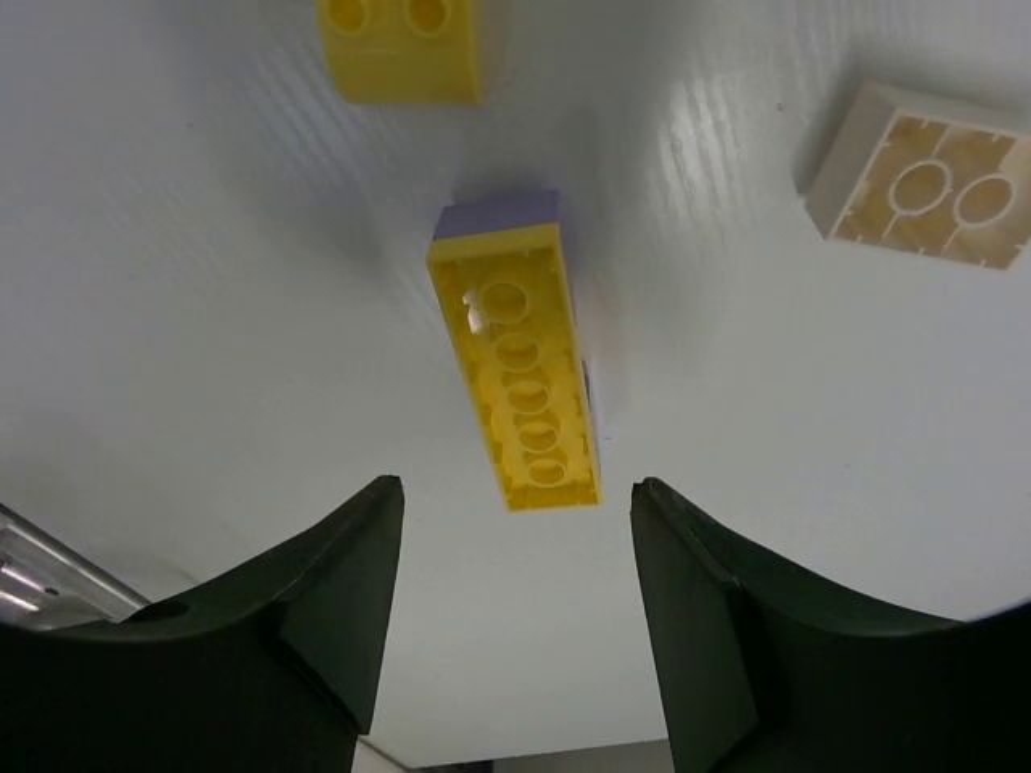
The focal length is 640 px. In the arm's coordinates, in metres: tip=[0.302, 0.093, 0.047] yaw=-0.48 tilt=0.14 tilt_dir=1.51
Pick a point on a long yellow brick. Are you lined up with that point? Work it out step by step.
Long yellow brick: at (516, 387)
Going straight down, the gripper lands at: (523, 389)
Gap right in the image ≈ -0.003 m
Gap up in the image ≈ -0.001 m
Image right, in the arm's axes = (cos(yaw), sin(yaw)) = (cos(-0.48), sin(-0.48)) = (0.887, -0.462)
Image up, in the arm's axes = (-sin(yaw), cos(yaw)) = (0.462, 0.887)
Move = gap right * image right + gap up * image up = -0.003 * (0.887, -0.462) + (-0.001) * (0.462, 0.887) = (-0.003, 0.000) m
New position = tip + move = (0.302, 0.093) + (-0.003, 0.000) = (0.299, 0.093) m
Length of the move = sqrt((-0.003)^2 + 0.000^2) = 0.003 m
Lined up (within 0.02 m)? 0.003 < 0.02, so yes
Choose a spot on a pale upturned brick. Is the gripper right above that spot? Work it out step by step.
Pale upturned brick: at (927, 174)
Going straight down, the gripper lands at: (523, 389)
Gap right in the image ≈ 0.090 m
Gap up in the image ≈ 0.059 m
Image right, in the arm's axes = (cos(yaw), sin(yaw)) = (cos(-0.48), sin(-0.48)) = (0.887, -0.462)
Image up, in the arm's axes = (-sin(yaw), cos(yaw)) = (0.462, 0.887)
Move = gap right * image right + gap up * image up = 0.090 * (0.887, -0.462) + 0.059 * (0.462, 0.887) = (0.107, 0.011) m
New position = tip + move = (0.302, 0.093) + (0.107, 0.011) = (0.409, 0.104) m
Length of the move = sqrt(0.107^2 + 0.011^2) = 0.108 m
Lined up (within 0.02 m)? 0.108 >= 0.02, so no
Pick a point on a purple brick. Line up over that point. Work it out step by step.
Purple brick: at (496, 210)
Going straight down, the gripper lands at: (523, 389)
Gap right in the image ≈ -0.007 m
Gap up in the image ≈ 0.042 m
Image right, in the arm's axes = (cos(yaw), sin(yaw)) = (cos(-0.48), sin(-0.48)) = (0.887, -0.462)
Image up, in the arm's axes = (-sin(yaw), cos(yaw)) = (0.462, 0.887)
Move = gap right * image right + gap up * image up = -0.007 * (0.887, -0.462) + 0.042 * (0.462, 0.887) = (0.013, 0.040) m
New position = tip + move = (0.302, 0.093) + (0.013, 0.040) = (0.315, 0.133) m
Length of the move = sqrt(0.013^2 + 0.040^2) = 0.042 m
Already lined up (within 0.02 m)? 0.042 >= 0.02, so no
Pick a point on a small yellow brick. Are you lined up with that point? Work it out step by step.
Small yellow brick: at (405, 39)
Going straight down, the gripper lands at: (523, 389)
Gap right in the image ≈ -0.025 m
Gap up in the image ≈ 0.084 m
Image right, in the arm's axes = (cos(yaw), sin(yaw)) = (cos(-0.48), sin(-0.48)) = (0.887, -0.462)
Image up, in the arm's axes = (-sin(yaw), cos(yaw)) = (0.462, 0.887)
Move = gap right * image right + gap up * image up = -0.025 * (0.887, -0.462) + 0.084 * (0.462, 0.887) = (0.017, 0.086) m
New position = tip + move = (0.302, 0.093) + (0.017, 0.086) = (0.319, 0.179) m
Length of the move = sqrt(0.017^2 + 0.086^2) = 0.088 m
Lined up (within 0.02 m)? 0.088 >= 0.02, so no
